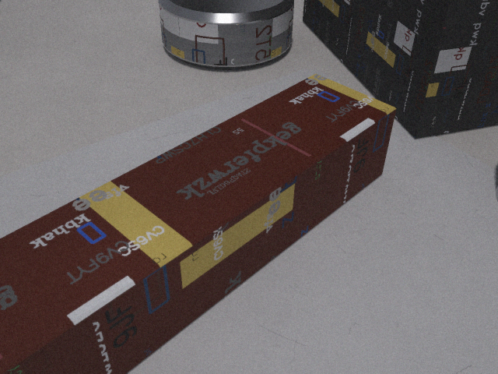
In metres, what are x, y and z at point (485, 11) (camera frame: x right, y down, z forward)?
(0.103, -0.076, 0.231)

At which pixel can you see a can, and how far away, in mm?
[226,31], 303 mm

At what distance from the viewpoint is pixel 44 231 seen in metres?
0.16

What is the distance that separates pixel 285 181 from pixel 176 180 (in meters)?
0.04

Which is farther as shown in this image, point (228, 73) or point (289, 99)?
point (228, 73)

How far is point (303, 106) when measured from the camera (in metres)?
0.22

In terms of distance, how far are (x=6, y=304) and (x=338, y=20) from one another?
25.8 cm

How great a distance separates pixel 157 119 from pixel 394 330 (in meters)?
0.16

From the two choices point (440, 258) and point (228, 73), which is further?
point (228, 73)

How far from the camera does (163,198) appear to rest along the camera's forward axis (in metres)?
0.17

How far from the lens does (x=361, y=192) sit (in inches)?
9.22

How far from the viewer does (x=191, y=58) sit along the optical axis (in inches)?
12.59

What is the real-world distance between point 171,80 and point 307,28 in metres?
0.12

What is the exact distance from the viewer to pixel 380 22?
0.28 m

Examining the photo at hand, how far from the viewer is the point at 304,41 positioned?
357 mm

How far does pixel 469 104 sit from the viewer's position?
0.862 ft

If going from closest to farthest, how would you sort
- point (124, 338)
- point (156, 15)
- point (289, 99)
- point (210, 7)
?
point (124, 338) → point (289, 99) → point (210, 7) → point (156, 15)

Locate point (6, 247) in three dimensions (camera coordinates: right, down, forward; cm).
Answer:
(-7.1, 1.8, 15.6)
